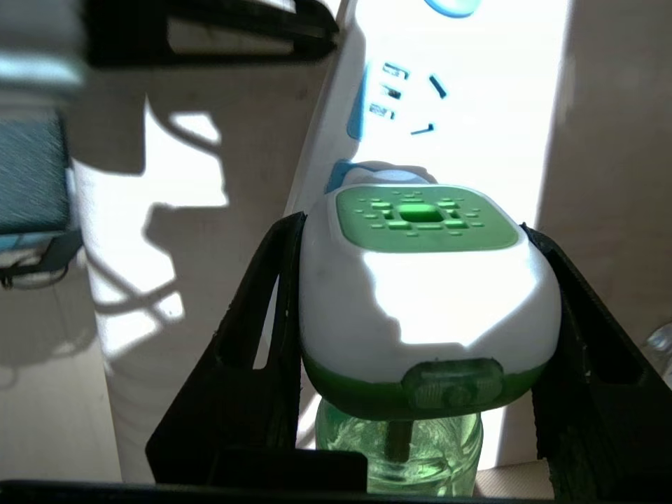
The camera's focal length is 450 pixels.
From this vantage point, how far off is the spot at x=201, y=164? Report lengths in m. 0.192 meters
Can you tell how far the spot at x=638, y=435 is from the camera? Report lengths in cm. 6.2 centimeters
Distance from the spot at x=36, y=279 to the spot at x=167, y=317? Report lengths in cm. 76.4 centimeters
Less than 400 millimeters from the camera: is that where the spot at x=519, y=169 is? yes
